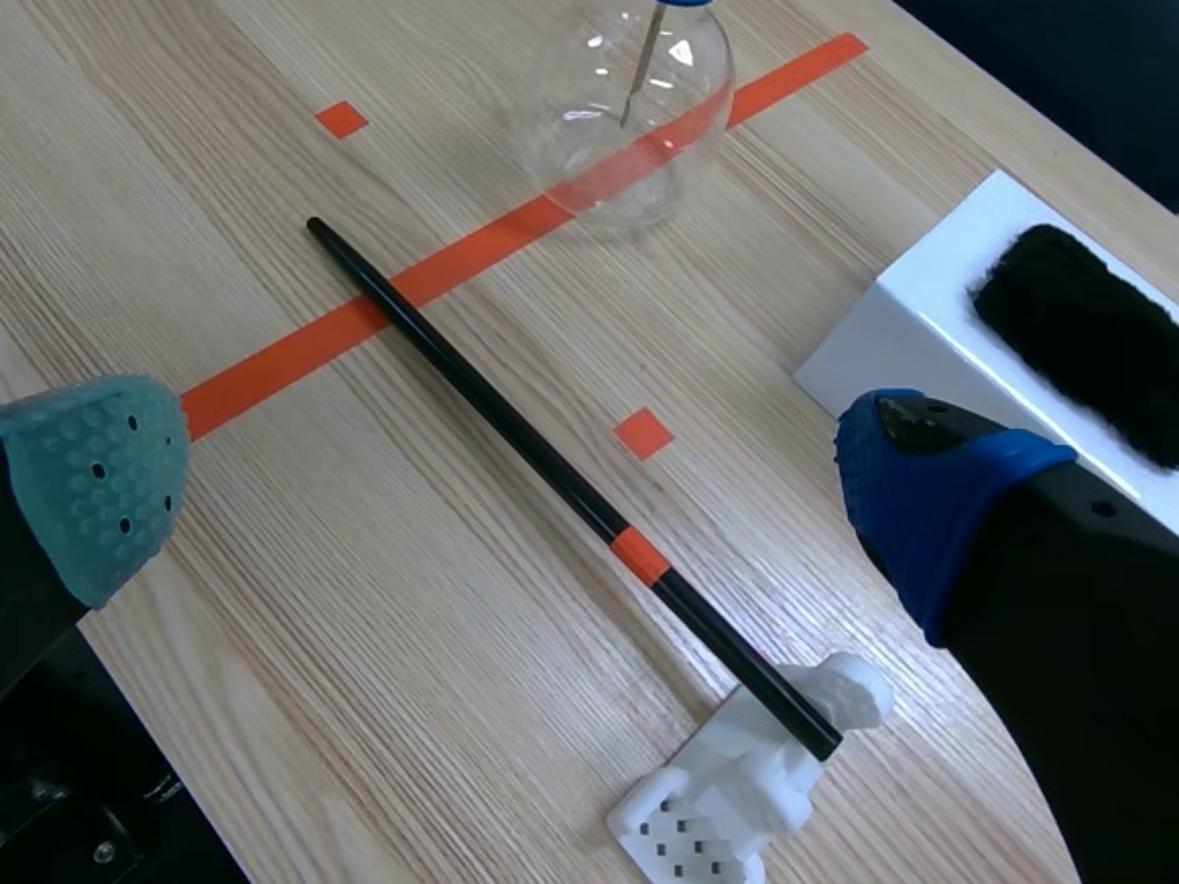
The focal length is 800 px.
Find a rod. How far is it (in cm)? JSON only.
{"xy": [785, 702], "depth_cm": 26.3}
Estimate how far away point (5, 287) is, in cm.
31.2
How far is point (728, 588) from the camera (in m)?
0.314
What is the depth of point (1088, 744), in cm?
7.1
